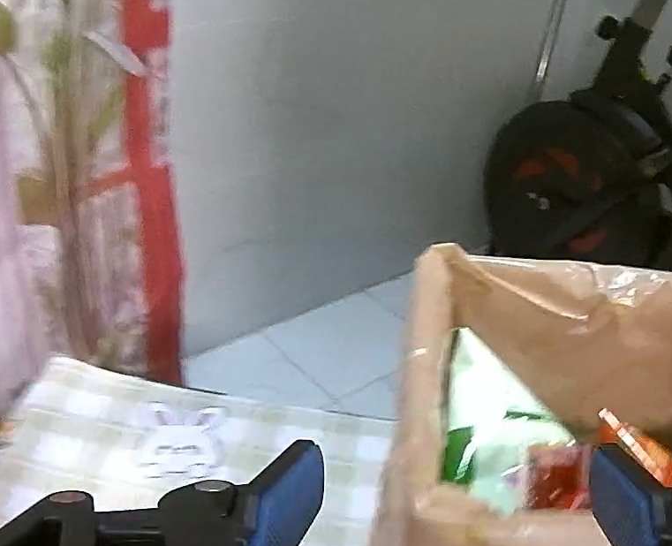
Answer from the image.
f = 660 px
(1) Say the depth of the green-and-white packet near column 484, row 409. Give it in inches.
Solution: 13.1
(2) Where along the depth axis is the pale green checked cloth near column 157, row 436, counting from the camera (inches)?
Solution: 20.5
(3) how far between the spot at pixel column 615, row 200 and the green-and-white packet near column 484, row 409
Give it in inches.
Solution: 43.1
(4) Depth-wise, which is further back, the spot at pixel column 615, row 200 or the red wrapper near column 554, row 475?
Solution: spot at pixel column 615, row 200
